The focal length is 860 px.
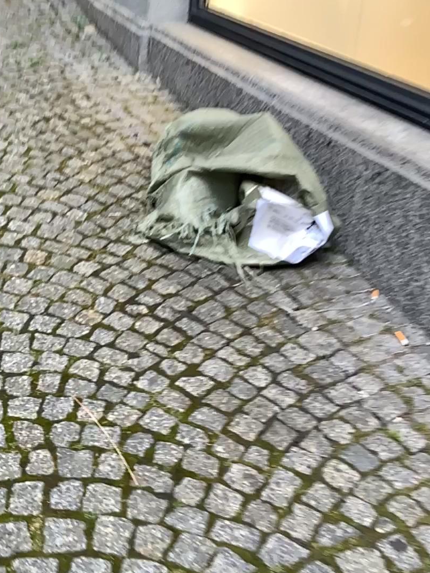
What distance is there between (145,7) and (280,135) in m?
1.34

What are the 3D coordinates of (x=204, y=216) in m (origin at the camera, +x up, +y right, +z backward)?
(0.15, -0.02, -1.87)

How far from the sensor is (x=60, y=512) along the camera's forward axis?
1.20 meters

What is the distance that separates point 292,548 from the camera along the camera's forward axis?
1.21m

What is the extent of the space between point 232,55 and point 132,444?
1368 millimetres

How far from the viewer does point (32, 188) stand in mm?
2059

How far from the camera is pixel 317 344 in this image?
5.35 feet

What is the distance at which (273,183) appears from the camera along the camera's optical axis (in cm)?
188

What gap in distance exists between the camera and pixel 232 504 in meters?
1.27

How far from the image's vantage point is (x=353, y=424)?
4.73ft

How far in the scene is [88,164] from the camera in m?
2.21

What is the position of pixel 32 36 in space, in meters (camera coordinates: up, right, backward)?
(0.93, -0.68, -3.10)

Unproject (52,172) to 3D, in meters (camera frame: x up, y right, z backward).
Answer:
(0.29, -0.41, -2.15)

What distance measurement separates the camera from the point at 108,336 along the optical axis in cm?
158

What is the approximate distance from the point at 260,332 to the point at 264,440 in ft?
0.99
